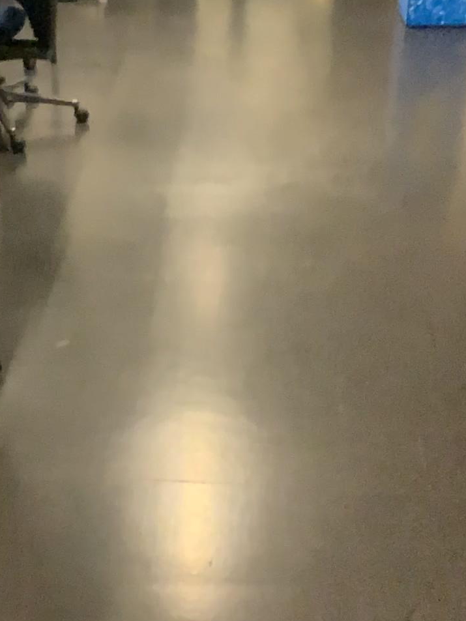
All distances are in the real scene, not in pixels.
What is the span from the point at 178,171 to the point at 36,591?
80.8 inches

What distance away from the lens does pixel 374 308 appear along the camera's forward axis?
2924 millimetres

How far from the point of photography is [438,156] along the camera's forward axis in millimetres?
3928

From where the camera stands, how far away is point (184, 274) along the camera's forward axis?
3.06 m

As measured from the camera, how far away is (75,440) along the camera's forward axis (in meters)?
2.37

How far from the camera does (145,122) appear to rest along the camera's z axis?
4.17m

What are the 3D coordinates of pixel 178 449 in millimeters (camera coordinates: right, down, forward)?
(-121, 308, 2351)

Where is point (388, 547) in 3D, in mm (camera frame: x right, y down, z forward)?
(302, 460, 2109)

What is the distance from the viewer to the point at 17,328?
278 cm

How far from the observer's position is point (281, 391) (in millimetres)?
2562

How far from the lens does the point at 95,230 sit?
3.30 metres

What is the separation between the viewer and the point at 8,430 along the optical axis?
94.3 inches

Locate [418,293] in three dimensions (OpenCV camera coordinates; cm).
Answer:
(52, -5, 301)
